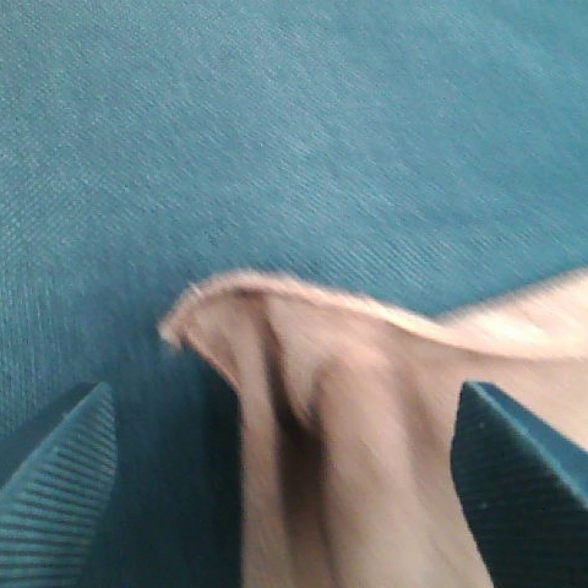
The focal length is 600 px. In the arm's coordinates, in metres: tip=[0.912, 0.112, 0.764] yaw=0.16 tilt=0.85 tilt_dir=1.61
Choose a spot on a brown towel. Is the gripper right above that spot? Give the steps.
Brown towel: at (346, 380)
Where the gripper would land: (266, 452)
Offset right in the image ≈ 0.019 m
Offset up in the image ≈ 0.017 m
Image right, in the arm's axes = (cos(yaw), sin(yaw)) = (cos(0.16), sin(0.16)) = (0.987, 0.159)
Image up, in the arm's axes = (-sin(yaw), cos(yaw)) = (-0.159, 0.987)
Move = offset right * image right + offset up * image up = 0.019 * (0.987, 0.159) + 0.017 * (-0.159, 0.987) = (0.016, 0.020) m
New position = tip + move = (0.912, 0.112) + (0.016, 0.020) = (0.928, 0.132) m
Length of the move = sqrt(0.016^2 + 0.020^2) = 0.026 m
Lined up (within 0.02 m)? 0.026 >= 0.02, so no
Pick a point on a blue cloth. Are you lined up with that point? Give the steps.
Blue cloth: at (428, 156)
Where the gripper would land: (266, 452)
Offset right in the image ≈ 0.052 m
Offset up in the image ≈ 0.098 m
Image right, in the arm's axes = (cos(yaw), sin(yaw)) = (cos(0.16), sin(0.16)) = (0.987, 0.159)
Image up, in the arm's axes = (-sin(yaw), cos(yaw)) = (-0.159, 0.987)
Move = offset right * image right + offset up * image up = 0.052 * (0.987, 0.159) + 0.098 * (-0.159, 0.987) = (0.036, 0.105) m
New position = tip + move = (0.912, 0.112) + (0.036, 0.105) = (0.948, 0.217) m
Length of the move = sqrt(0.036^2 + 0.105^2) = 0.111 m
Lined up (within 0.02 m)? 0.111 >= 0.02, so no
